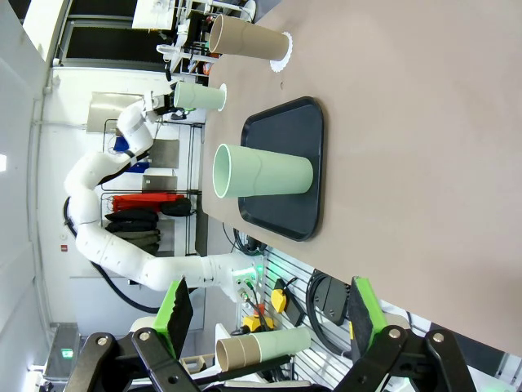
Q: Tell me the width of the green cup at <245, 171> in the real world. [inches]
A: approx. 2.8 inches
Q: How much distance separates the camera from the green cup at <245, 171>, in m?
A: approx. 0.442 metres
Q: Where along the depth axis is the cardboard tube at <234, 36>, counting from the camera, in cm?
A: approx. 51.1 centimetres
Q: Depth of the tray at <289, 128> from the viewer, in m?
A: approx. 0.578 metres
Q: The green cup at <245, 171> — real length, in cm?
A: approx. 17.2 centimetres
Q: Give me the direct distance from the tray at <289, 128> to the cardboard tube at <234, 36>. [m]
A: approx. 0.218 metres
